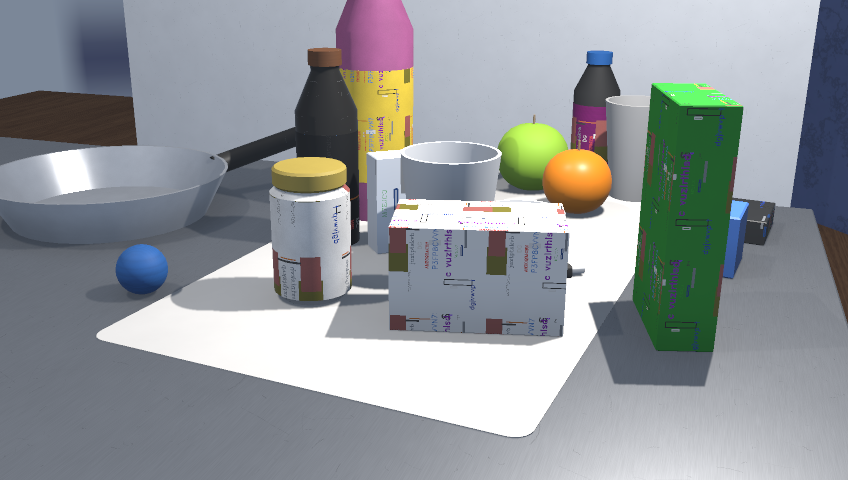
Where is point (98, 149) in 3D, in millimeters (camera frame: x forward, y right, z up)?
(994, -368, 102)

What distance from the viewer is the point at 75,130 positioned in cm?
519.1

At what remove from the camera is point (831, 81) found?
3.412 m

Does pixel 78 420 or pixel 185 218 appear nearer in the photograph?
pixel 78 420

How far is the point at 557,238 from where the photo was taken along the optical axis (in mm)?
606

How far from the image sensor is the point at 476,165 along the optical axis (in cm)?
68.4

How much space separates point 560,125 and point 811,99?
8.401 ft

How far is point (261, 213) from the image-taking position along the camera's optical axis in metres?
0.912

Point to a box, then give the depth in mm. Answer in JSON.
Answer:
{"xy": [478, 267], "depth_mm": 617}

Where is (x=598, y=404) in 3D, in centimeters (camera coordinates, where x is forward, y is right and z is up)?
(53.9, 10.7, -10.1)

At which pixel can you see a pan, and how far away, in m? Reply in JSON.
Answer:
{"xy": [119, 183], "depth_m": 0.992}

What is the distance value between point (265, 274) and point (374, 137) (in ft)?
0.632

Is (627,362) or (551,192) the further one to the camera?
(551,192)

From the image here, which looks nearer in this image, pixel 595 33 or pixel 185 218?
pixel 185 218

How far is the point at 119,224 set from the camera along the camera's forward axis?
80.9 cm

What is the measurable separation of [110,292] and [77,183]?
1.043 ft

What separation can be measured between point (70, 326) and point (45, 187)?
0.361m

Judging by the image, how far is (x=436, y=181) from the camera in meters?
0.687

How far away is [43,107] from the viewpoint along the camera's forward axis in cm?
589.2
